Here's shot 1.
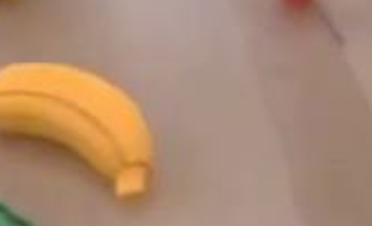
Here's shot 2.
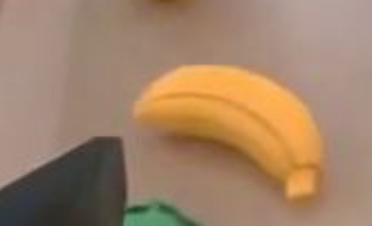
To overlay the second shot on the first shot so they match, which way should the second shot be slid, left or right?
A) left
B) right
A) left
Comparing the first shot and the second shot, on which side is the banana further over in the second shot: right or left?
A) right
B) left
A) right
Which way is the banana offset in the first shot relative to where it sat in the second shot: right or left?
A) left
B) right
A) left
